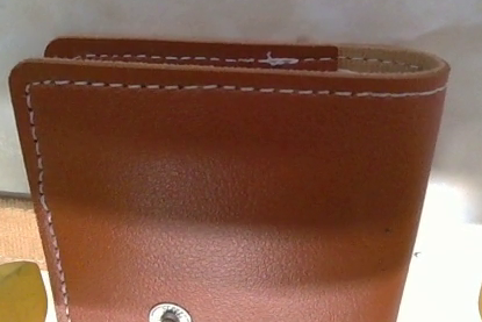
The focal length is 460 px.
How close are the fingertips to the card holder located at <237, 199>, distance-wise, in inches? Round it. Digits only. 1
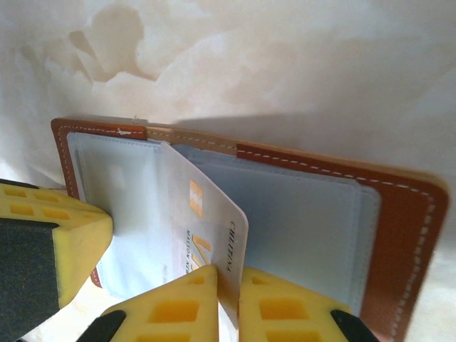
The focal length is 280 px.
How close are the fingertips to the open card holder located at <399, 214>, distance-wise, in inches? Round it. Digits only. 2
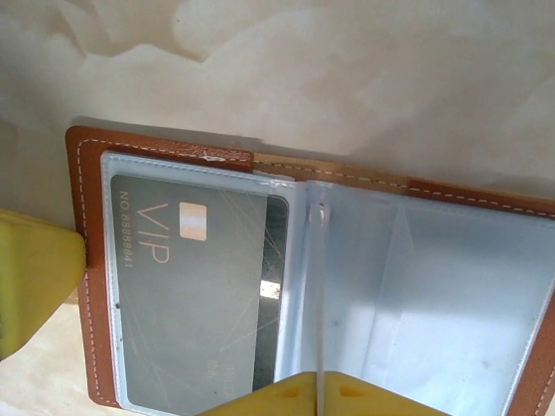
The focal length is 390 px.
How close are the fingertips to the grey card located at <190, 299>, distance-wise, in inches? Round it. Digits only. 2
